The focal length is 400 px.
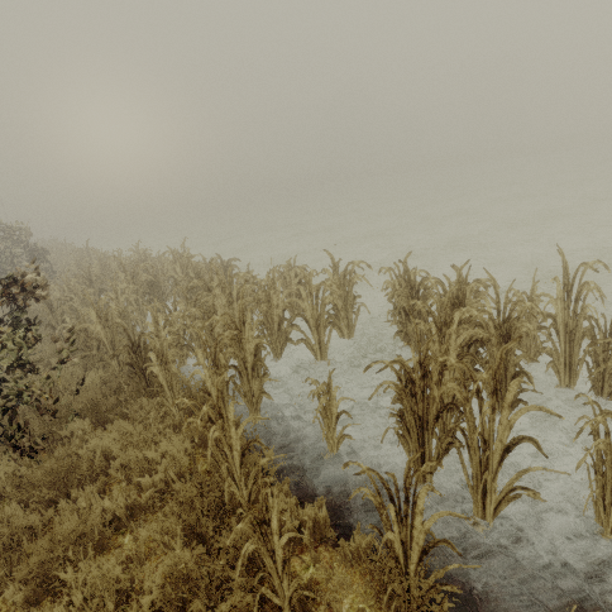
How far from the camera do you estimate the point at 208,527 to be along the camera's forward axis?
12.8ft

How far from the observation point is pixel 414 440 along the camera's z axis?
4.14 metres

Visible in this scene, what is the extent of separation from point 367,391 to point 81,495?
159 inches

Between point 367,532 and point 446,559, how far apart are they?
29.2 inches

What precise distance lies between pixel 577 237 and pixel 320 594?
1407cm

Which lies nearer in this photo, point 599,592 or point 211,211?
point 599,592

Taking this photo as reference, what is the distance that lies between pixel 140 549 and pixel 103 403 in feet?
10.4

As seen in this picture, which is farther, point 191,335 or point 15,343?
point 191,335

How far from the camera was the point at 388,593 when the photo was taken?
2.89 metres

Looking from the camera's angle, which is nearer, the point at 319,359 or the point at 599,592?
the point at 599,592

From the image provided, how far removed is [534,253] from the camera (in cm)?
1221

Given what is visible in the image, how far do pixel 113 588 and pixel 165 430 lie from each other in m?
2.27

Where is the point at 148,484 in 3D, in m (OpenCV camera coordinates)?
(-1.79, 2.04, 4.69)

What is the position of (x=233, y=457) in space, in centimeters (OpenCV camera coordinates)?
(-71, 148, 401)

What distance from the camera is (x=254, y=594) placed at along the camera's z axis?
3220mm

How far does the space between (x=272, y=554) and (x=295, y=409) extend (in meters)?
3.24

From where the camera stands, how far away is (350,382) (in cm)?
681

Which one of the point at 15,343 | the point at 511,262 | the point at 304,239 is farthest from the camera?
the point at 304,239

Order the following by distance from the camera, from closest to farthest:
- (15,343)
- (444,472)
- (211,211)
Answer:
(444,472)
(15,343)
(211,211)
